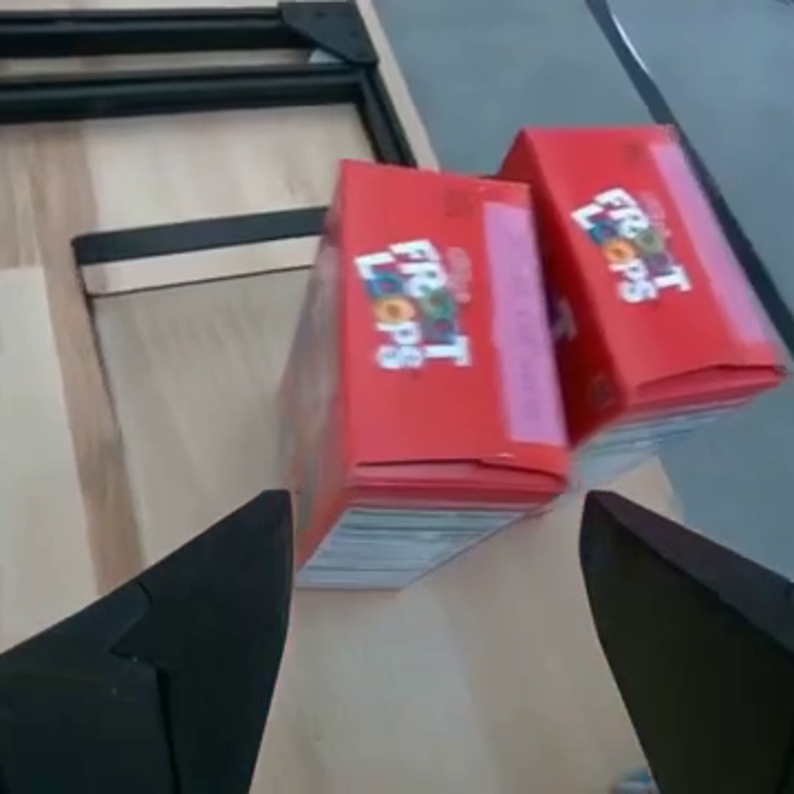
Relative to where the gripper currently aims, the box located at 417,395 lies 0 cm left and 1 cm up.
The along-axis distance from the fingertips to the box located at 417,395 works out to 3 cm.
